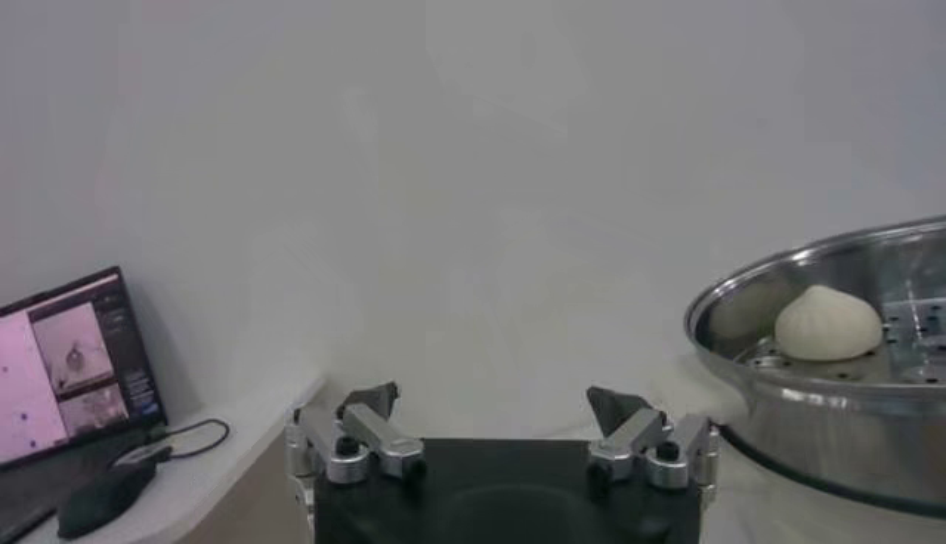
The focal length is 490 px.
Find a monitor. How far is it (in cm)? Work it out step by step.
Pixel: (77, 380)
Opposite edges: (43, 292), (83, 441)
Size in pixels = sqrt((83 - 43)^2 + (441 - 292)^2) = 154 px
True size ≈ 24.0 cm
Distance = focal length * true size / size in pixels = 490 * 24.0 / 154 = 76.4 cm
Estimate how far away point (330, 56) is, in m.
0.672
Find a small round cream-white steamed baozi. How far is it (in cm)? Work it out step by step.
Pixel: (829, 328)
Opposite edges: (828, 287), (828, 359)
Size in pixels = 359 - 287 = 72 px
True size ≈ 6.2 cm
Distance = focal length * true size / size in pixels = 490 * 6.2 / 72 = 42.2 cm
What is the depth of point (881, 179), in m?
0.618
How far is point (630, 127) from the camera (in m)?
0.645
